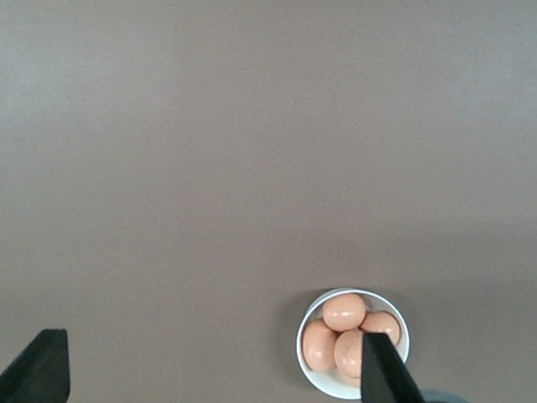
Question: How much must you move, and which ways, to put your fingers on the white bowl @ 324,381? Round it. Answer in a sentence.
Answer: Getting the fingertips onto the white bowl @ 324,381 requires moving 4 in right, 8 in down and 13 in forward.

Question: Left/right offset of the egg @ 345,310 with respect to the end effector? Round it. Answer in a sentence.
Answer: Compared with the fingertips, the egg @ 345,310 sits off to the side by 4 in right.

Question: would 5.8 in of forward travel leave the gripper short of the egg @ 345,310
Answer: yes

